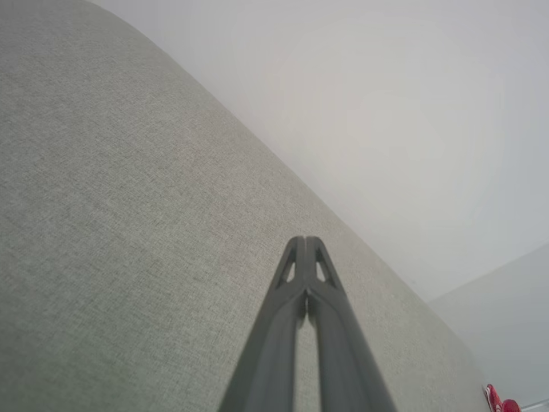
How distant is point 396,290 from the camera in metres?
0.44

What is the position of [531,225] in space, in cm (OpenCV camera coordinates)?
(64.0, 5.0, 62.4)

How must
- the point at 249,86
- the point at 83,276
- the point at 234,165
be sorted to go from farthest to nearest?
the point at 249,86, the point at 234,165, the point at 83,276

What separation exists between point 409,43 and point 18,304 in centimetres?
61.6

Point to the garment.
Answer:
(497, 400)

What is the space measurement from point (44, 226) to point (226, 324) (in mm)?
131

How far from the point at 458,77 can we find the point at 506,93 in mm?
99

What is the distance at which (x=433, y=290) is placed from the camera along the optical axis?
798 mm

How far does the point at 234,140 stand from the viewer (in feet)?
1.29

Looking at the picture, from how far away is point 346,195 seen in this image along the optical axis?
690mm

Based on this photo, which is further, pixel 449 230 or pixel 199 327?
pixel 449 230

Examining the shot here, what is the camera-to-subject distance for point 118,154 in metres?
0.25

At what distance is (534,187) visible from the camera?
57.1 cm

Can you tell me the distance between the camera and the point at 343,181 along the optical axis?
26.42 inches

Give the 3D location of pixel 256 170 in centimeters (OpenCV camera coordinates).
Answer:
(-2.3, -4.6, 37.7)

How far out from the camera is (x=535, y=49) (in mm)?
421

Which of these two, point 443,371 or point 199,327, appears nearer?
point 199,327

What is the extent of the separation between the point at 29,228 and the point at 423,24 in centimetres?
59.8
